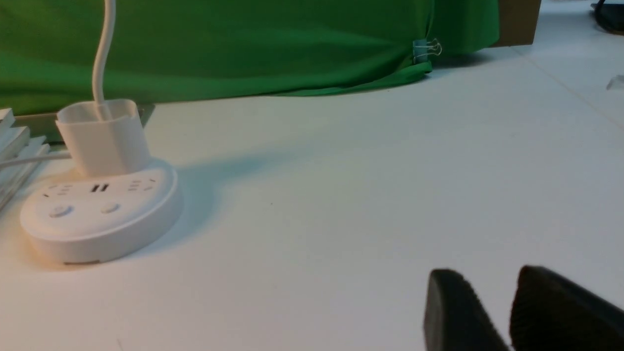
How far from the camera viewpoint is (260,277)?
343 mm

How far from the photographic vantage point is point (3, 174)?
47.9cm

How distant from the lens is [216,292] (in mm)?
333

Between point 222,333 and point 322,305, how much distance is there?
7.0 cm

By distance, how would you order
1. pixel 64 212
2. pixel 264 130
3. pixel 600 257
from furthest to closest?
pixel 264 130 > pixel 64 212 > pixel 600 257

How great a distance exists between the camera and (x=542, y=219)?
1.258 feet

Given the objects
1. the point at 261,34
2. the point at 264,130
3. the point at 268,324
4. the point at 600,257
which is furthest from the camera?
the point at 261,34

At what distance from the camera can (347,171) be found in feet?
1.528

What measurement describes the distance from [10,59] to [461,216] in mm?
586

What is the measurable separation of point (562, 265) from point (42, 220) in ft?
1.352

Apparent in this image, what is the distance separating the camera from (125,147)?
1.348 ft

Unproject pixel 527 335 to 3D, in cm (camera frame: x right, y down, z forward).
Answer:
(5.6, 4.2, 11.6)

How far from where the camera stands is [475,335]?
3.39 inches

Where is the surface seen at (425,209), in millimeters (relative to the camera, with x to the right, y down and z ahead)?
(102, 31, 403)

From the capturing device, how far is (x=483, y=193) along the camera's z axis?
0.419 metres

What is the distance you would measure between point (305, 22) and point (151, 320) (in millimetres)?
440

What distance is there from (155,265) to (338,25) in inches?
16.23

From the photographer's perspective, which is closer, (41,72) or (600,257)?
(600,257)

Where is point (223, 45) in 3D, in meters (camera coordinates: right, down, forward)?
(-0.119, -0.176, 0.611)

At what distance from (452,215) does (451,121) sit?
19.1 centimetres

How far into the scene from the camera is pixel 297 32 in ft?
2.016

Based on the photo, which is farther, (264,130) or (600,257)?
(264,130)
